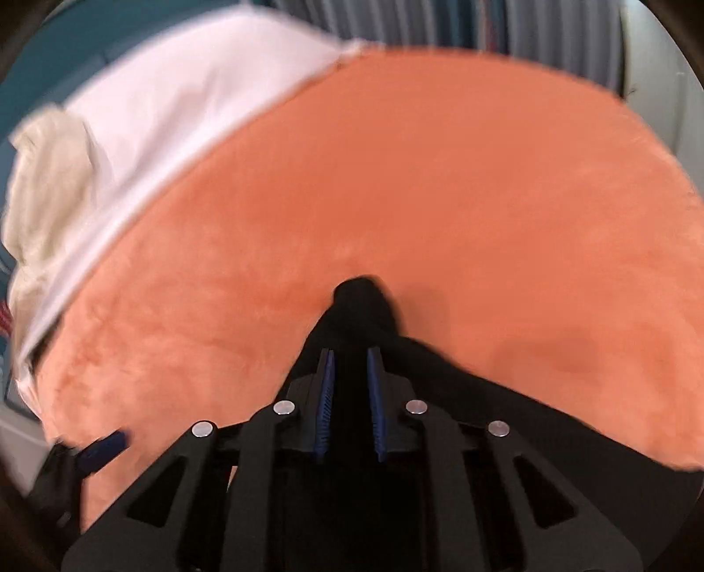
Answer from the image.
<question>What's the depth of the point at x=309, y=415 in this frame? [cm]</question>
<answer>7.8</answer>
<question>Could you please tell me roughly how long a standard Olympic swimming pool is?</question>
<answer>About 50 metres</answer>
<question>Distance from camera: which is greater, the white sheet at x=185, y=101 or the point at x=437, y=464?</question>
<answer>white sheet at x=185, y=101</answer>
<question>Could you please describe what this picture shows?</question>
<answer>A two-fingered gripper is positioned over a piece of black fabric lying on a large orange cloth, with white and cream fabric off to the left.</answer>
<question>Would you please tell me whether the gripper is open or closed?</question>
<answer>Slightly open</answer>
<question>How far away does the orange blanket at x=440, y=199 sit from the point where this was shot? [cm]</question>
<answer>24.7</answer>
